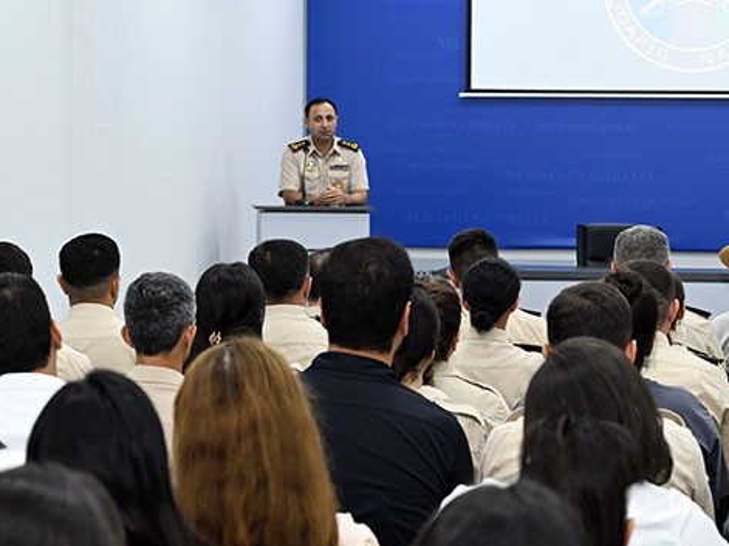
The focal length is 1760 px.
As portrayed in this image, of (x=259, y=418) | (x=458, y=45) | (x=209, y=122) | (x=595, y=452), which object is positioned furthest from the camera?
(x=458, y=45)

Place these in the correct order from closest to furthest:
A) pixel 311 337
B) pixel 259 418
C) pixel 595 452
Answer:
pixel 595 452 < pixel 259 418 < pixel 311 337

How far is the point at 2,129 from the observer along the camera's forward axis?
709cm

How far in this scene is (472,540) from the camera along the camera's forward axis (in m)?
1.51

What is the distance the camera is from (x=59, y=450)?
226 cm

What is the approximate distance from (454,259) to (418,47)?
18.0 ft

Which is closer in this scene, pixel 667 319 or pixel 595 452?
pixel 595 452

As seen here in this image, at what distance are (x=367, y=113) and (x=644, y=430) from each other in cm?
945

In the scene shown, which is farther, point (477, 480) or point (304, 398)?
point (477, 480)

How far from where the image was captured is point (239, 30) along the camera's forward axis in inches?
421

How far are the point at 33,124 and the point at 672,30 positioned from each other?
5604mm

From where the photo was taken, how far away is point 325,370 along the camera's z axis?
12.2 ft

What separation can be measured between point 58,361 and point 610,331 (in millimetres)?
1501

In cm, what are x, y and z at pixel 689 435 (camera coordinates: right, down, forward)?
(70, 35, 372)

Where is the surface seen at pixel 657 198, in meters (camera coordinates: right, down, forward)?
(1.99, -0.51, 11.91)

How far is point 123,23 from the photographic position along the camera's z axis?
8.34 m

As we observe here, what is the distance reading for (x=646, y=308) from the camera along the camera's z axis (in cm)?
470

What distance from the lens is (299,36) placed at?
485 inches

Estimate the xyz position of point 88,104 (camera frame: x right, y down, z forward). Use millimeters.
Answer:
(-1228, -751, 7961)

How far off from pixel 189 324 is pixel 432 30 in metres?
8.11

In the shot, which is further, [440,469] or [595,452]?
[440,469]

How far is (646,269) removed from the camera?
545 centimetres

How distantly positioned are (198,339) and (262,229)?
5236 millimetres
